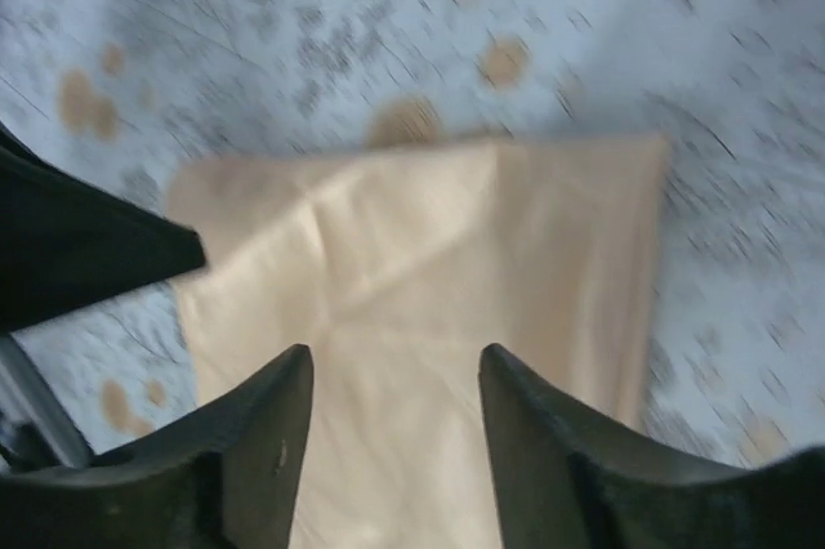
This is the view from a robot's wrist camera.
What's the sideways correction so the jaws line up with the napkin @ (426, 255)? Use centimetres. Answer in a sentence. The lateral shift required before the jaws line up with the napkin @ (426, 255) is 1.3 cm right.
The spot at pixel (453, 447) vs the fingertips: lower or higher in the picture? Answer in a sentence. In the picture, the spot at pixel (453, 447) appears lower than the fingertips.
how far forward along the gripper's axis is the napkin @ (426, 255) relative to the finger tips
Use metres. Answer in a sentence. Ignoring sideways offset, the napkin @ (426, 255) is ahead of the fingertips along the gripper's pointing direction by 0.088 m.
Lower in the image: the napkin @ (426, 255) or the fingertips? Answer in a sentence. The fingertips are lower in the image.
